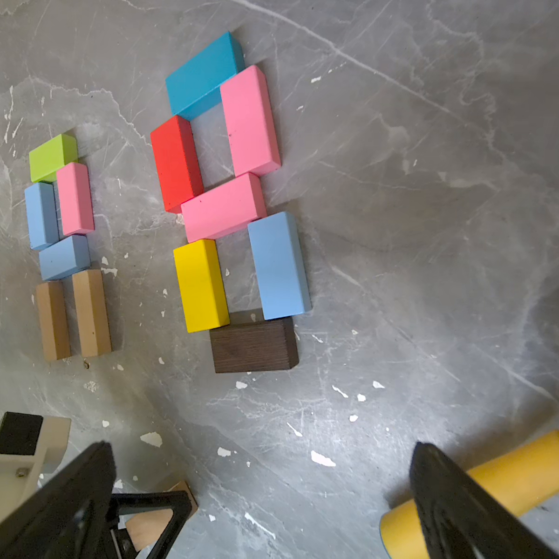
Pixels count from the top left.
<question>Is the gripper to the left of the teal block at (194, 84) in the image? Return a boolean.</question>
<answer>false</answer>
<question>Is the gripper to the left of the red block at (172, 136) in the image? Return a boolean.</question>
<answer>false</answer>
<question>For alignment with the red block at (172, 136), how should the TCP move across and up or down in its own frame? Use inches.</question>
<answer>2.5 inches left, 2.9 inches up.</answer>
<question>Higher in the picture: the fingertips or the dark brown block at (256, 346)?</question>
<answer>The dark brown block at (256, 346).</answer>
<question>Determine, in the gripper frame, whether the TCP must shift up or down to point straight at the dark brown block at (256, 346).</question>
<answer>Down.</answer>
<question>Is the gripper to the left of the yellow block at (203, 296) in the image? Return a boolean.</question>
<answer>false</answer>
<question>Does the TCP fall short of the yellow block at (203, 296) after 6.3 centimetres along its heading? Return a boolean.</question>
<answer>true</answer>
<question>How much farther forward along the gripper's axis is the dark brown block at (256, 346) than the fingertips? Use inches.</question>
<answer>4.1 inches forward.</answer>
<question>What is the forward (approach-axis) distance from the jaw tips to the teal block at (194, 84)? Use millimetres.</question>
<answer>Approx. 194 millimetres.</answer>
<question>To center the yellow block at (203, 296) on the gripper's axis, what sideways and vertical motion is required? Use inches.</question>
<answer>1.5 inches left, 0.9 inches down.</answer>
